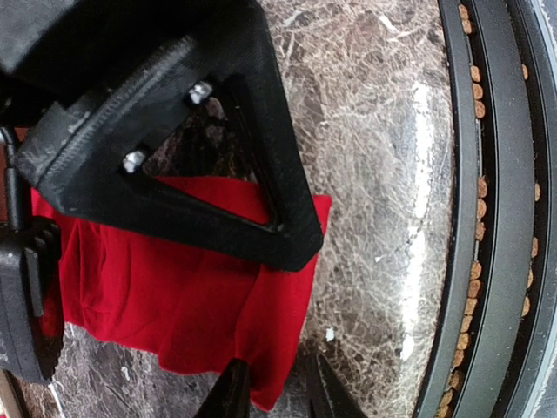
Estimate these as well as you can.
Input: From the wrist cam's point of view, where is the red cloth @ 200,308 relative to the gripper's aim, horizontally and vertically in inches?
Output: left 1 inch, up 0 inches
